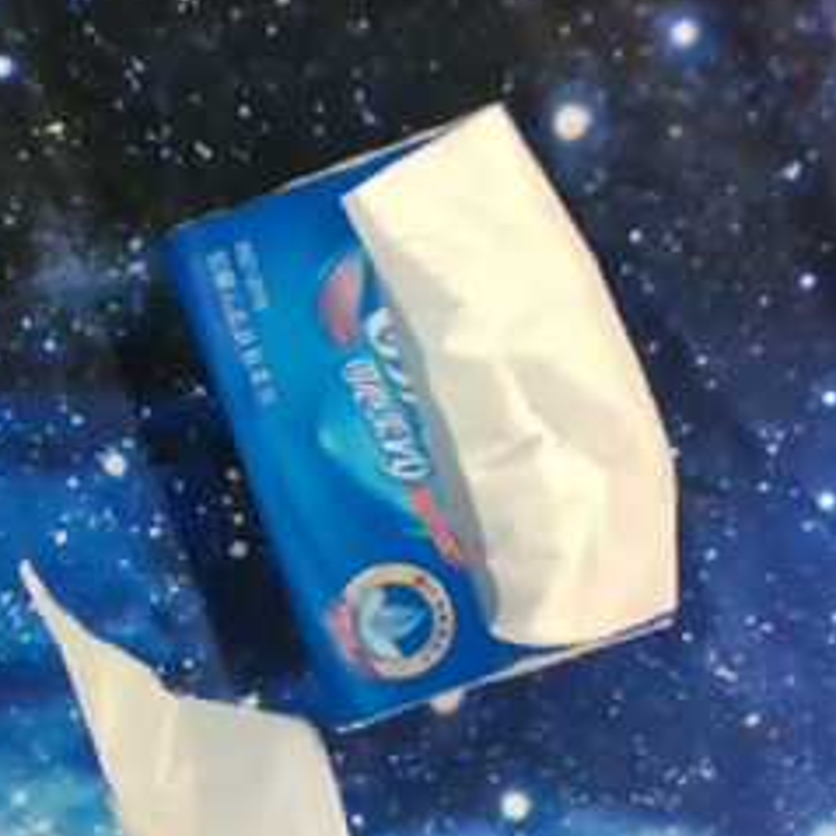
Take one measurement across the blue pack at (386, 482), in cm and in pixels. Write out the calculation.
True size ≈ 13.5 cm
Endpoints: (294, 187), (451, 691)
Size in pixels = √((451 − 294)² + (691 − 187)²) = 528 px
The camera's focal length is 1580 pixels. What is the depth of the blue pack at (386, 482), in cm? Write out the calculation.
Distance = focal length × true size ÷ size in pixels = 1580 × 13.5 ÷ 528 = 40.4 cm
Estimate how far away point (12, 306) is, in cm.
44.2
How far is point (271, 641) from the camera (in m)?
0.457
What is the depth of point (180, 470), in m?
0.450
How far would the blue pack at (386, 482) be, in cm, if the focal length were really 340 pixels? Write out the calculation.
Distance = focal length × true size ÷ size in pixels = 340 × 13.5 ÷ 528 = 8.7 cm
